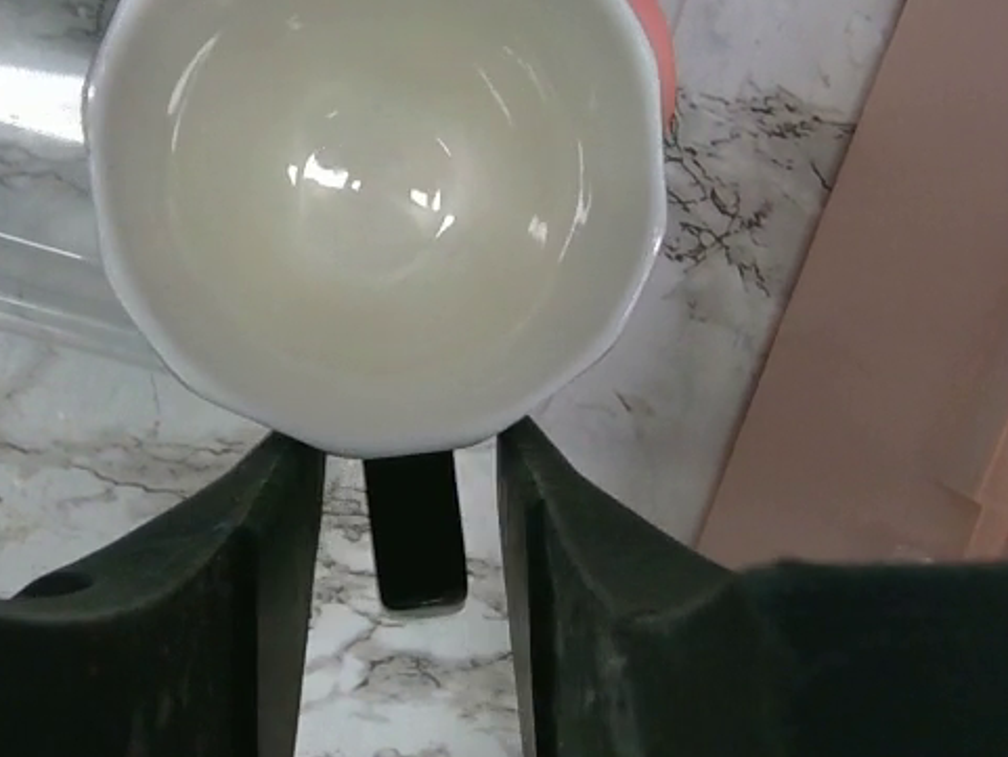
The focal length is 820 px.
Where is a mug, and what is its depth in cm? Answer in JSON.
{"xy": [371, 116], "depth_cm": 12.6}
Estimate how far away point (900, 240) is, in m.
0.21
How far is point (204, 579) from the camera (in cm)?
7.6
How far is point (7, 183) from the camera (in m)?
0.21
